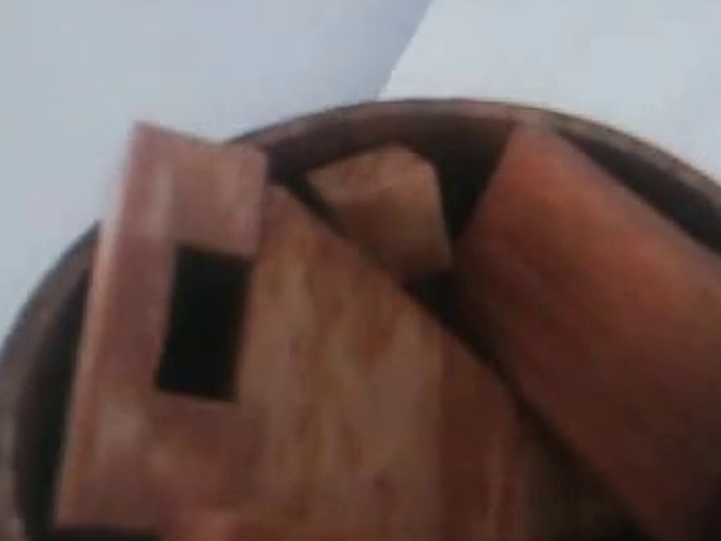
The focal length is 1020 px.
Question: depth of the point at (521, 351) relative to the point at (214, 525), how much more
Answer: 24 mm.

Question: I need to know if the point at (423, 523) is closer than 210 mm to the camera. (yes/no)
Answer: Yes.

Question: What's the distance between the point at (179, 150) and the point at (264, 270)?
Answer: 13 mm.

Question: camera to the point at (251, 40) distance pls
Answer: 639 mm.

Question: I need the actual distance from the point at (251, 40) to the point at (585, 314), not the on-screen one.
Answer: 570 mm.

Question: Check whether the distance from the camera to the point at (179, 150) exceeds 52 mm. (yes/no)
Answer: Yes.

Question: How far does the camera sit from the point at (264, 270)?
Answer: 92 mm.

